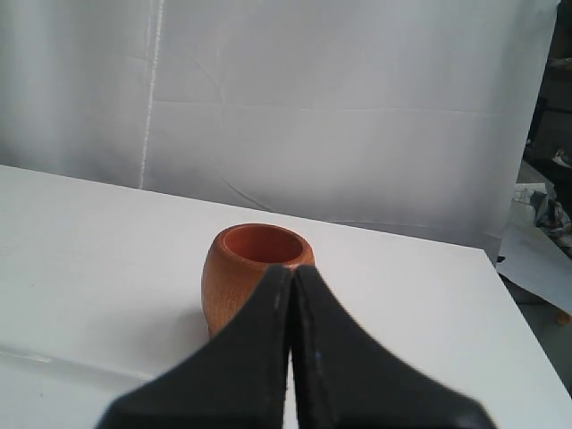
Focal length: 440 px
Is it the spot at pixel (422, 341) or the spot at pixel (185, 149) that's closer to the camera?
spot at pixel (422, 341)
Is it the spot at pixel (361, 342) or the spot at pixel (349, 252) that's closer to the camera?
spot at pixel (361, 342)
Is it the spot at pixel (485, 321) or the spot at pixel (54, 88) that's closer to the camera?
spot at pixel (485, 321)
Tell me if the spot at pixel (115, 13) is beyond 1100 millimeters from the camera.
No
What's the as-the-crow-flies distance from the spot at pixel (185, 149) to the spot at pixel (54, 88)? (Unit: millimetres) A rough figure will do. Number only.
251
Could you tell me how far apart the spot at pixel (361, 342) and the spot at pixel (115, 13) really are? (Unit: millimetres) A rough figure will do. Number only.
792
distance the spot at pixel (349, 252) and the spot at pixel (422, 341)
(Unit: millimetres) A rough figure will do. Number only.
195
